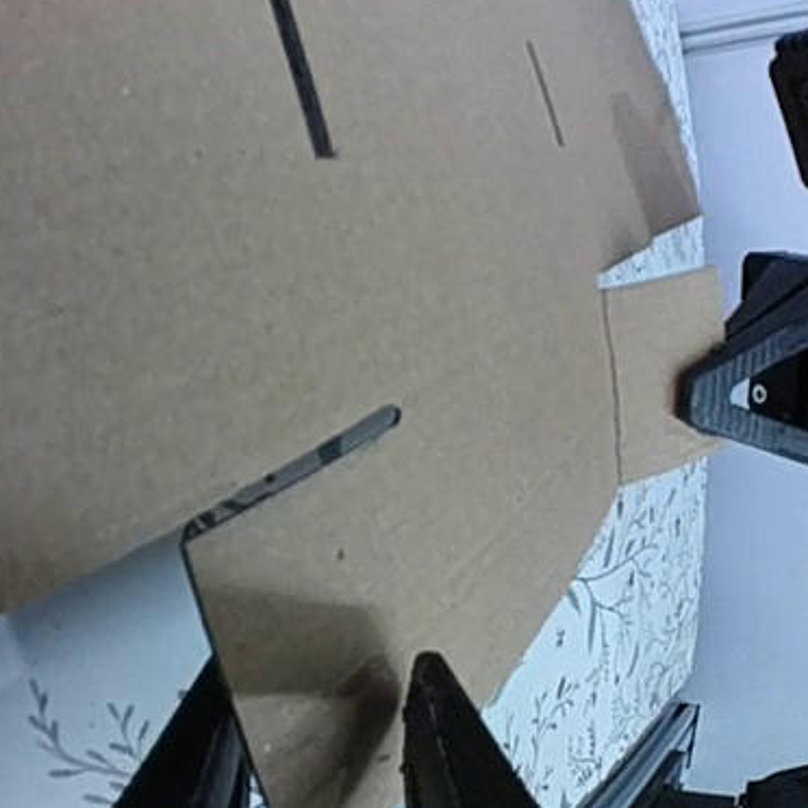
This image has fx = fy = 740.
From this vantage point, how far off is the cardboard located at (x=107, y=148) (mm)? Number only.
86
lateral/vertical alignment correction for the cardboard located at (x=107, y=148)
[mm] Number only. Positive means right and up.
[-27, 68]
